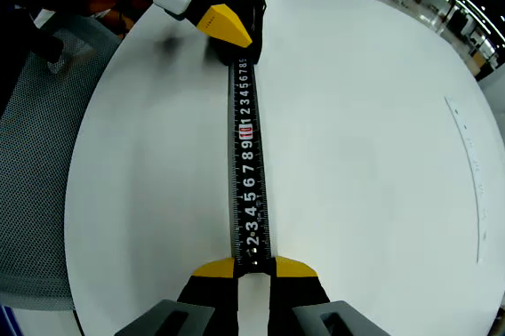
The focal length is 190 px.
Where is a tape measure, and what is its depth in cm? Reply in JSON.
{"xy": [250, 220], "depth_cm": 11.2}
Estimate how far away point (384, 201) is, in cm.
13.2
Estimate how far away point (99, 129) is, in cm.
15.4
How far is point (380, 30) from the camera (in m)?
0.209
